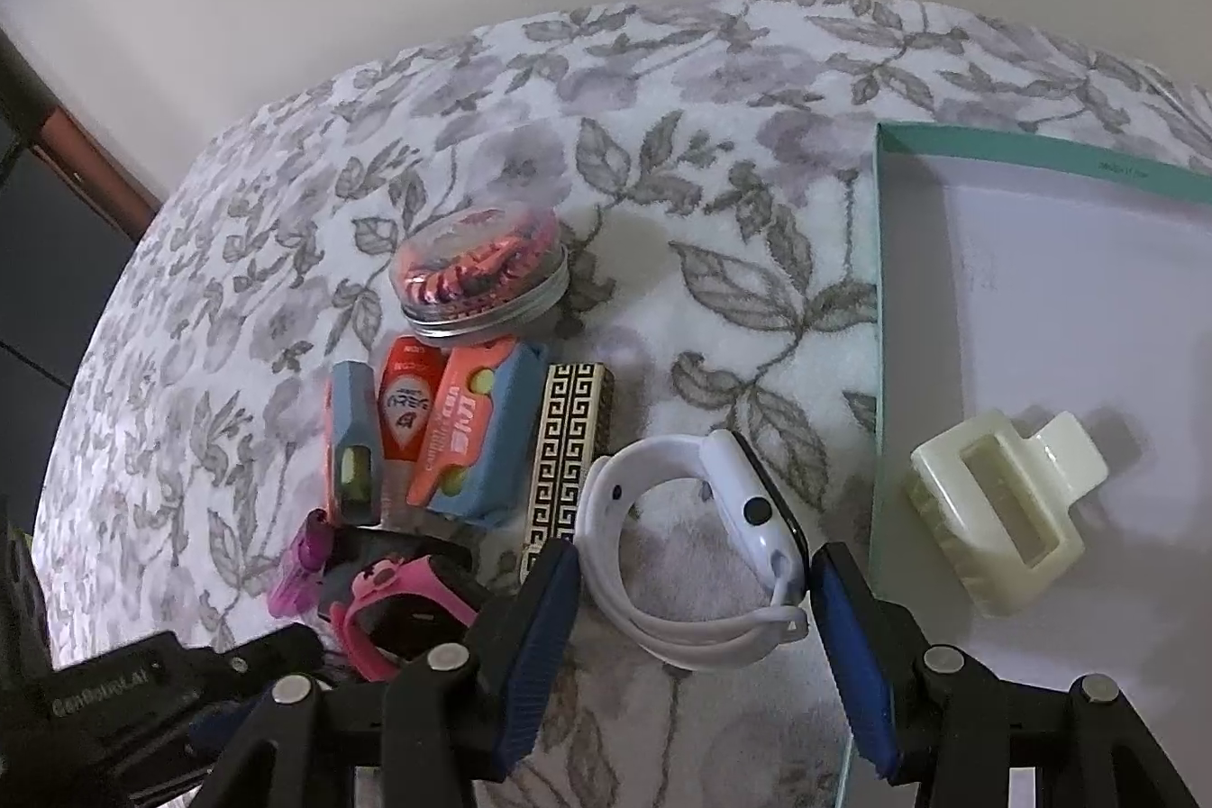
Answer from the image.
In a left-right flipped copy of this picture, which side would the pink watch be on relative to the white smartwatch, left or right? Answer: right
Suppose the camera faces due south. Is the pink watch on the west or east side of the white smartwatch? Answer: east
